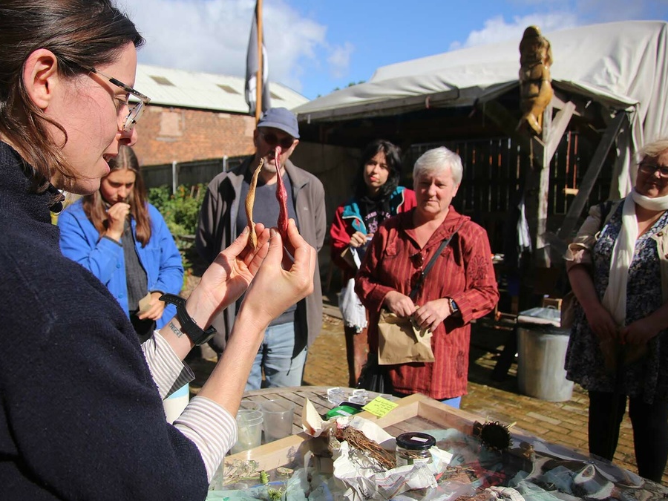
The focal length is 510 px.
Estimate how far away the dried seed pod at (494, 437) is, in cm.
167.0
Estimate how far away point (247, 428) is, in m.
1.859
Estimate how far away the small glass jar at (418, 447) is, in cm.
146.6
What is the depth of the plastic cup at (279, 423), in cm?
196.7
